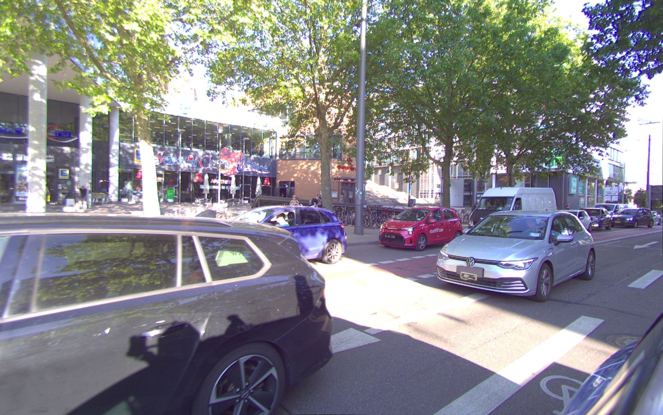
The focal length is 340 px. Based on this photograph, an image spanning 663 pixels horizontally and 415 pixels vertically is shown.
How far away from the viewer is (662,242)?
588 inches

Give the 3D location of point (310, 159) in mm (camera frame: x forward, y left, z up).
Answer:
(45056, 2148, 5512)

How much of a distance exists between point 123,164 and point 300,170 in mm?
20065

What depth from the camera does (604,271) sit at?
7927 millimetres

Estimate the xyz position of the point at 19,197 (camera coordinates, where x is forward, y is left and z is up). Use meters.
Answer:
(27.69, 24.80, 0.49)

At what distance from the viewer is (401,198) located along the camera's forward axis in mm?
67595

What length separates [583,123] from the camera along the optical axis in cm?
2552

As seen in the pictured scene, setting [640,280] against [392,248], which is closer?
[640,280]

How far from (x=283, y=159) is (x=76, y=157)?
23.0 meters

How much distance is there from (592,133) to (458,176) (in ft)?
144

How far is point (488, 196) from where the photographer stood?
1727cm

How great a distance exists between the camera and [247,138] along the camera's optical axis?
4214cm

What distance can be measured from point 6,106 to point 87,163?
52.8ft

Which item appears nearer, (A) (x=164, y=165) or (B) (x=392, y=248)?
(B) (x=392, y=248)

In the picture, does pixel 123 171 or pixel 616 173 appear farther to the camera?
pixel 616 173

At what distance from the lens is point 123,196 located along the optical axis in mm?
35633

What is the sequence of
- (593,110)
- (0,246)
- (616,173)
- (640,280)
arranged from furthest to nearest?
(616,173)
(593,110)
(640,280)
(0,246)

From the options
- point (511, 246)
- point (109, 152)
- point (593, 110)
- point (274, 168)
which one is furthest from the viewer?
point (274, 168)

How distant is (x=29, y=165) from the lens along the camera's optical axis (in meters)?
19.7

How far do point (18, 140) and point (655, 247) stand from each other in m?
44.3

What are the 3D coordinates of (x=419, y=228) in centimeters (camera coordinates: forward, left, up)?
(1150, -311, -80)

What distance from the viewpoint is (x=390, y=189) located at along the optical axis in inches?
2903

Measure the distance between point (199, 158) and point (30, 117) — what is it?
67.7 ft
